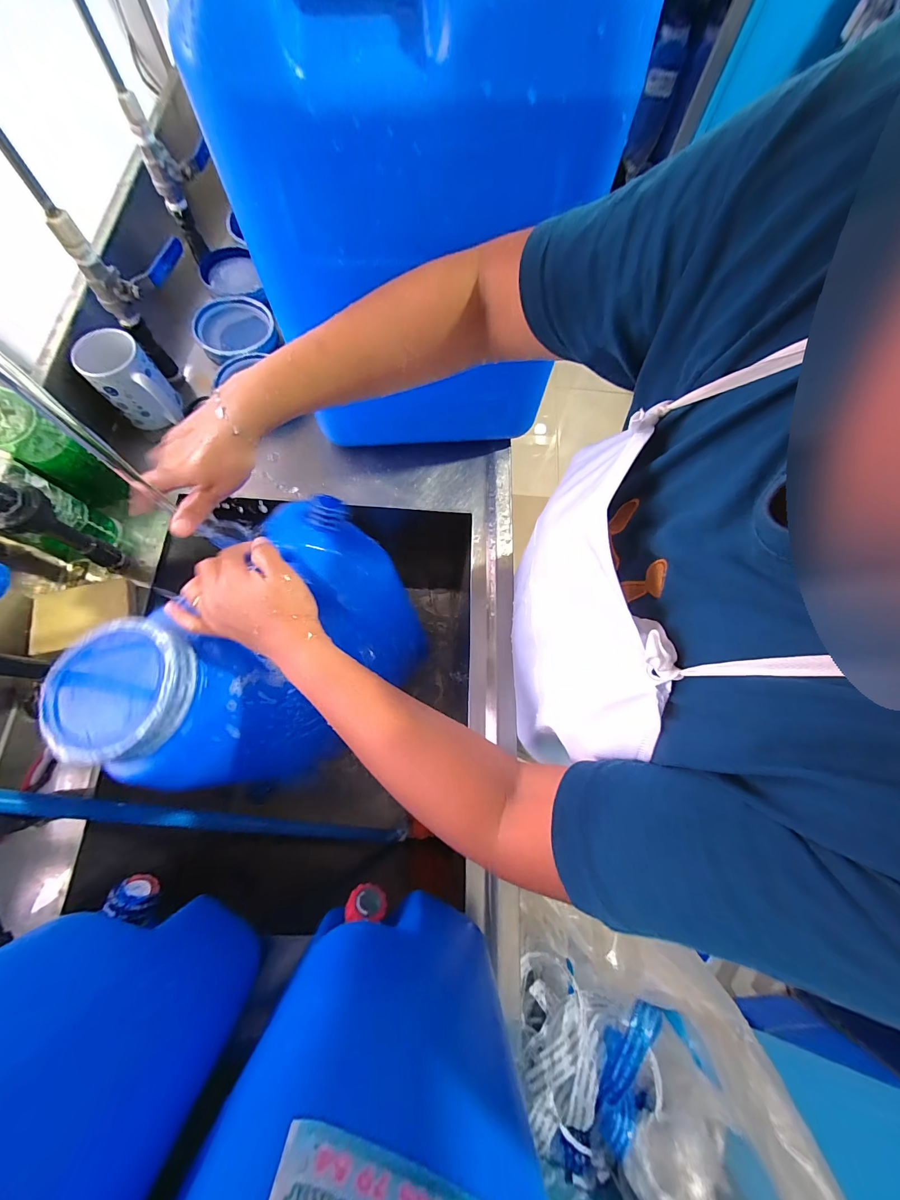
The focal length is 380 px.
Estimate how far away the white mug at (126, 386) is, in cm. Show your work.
Opposite edges: (84, 334), (175, 425)
True size ≈ 17.8 cm
Apparent size = √((175 − 84)² + (425 − 334)²) = 129 px
Distance = focal length × true size / apparent size = 380 × 17.8 / 129 = 52.4 cm
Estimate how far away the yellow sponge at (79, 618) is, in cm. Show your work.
Opposite edges: (29, 628), (130, 606)
True size ≈ 12.7 cm
Apparent size = √((130 − 29)² + (628 − 606)²) = 103 px
Distance = focal length × true size / apparent size = 380 × 12.7 / 103 = 46.9 cm
